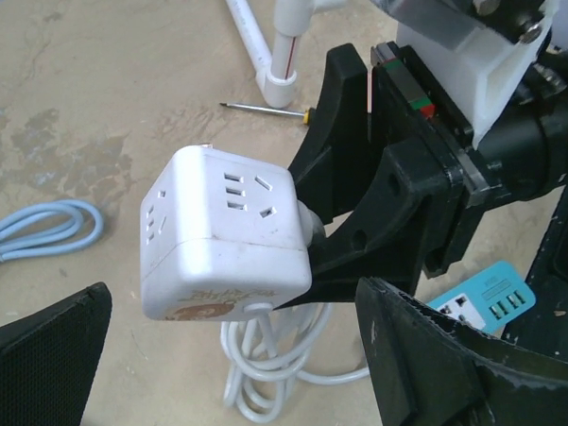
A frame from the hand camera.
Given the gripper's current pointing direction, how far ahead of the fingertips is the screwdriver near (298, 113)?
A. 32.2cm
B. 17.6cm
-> A
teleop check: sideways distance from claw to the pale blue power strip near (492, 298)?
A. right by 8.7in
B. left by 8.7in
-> A
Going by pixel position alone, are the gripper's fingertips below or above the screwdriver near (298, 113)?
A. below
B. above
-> A
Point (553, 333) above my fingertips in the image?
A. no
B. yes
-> A
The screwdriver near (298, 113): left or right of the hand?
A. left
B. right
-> B
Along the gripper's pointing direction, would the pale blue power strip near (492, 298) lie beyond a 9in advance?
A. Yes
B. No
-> B
